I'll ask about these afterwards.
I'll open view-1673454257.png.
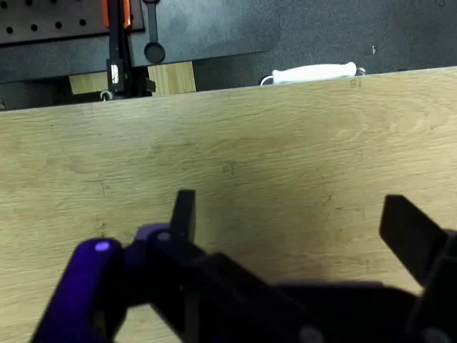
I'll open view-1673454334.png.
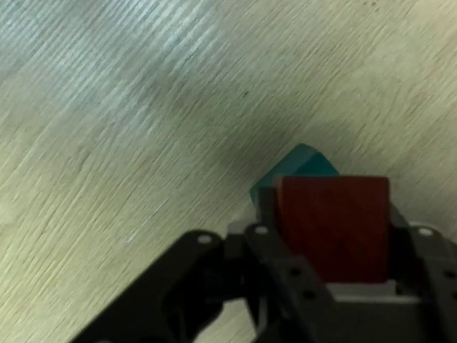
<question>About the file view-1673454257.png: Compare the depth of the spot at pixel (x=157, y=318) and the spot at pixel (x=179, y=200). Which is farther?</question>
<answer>The spot at pixel (x=157, y=318).</answer>
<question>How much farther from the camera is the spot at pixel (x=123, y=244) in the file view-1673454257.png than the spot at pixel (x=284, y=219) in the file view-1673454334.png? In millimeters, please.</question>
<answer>210 mm.</answer>
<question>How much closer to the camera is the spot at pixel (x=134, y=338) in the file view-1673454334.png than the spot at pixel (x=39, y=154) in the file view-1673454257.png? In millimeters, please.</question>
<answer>238 mm.</answer>
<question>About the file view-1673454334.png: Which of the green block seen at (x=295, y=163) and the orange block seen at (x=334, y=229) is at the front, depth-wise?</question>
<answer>The orange block.</answer>
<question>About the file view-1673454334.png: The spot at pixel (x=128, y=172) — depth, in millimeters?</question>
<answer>~264 mm.</answer>
